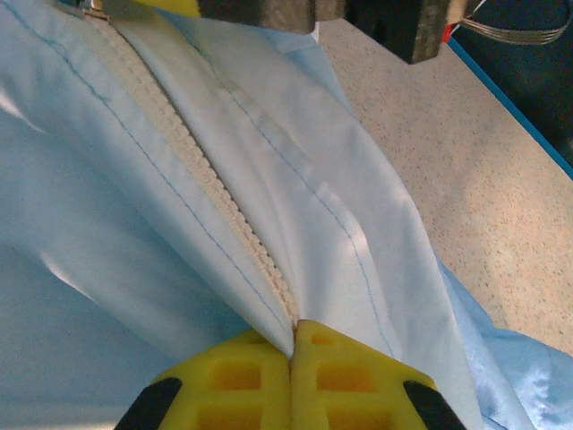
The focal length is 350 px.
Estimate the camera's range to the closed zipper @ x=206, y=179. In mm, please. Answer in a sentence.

I'd estimate 83mm.

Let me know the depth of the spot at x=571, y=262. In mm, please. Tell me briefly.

Close to 404mm.

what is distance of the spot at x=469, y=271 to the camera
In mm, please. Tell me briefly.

Estimated at 302mm.

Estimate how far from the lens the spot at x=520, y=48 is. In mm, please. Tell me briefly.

Estimated at 529mm.

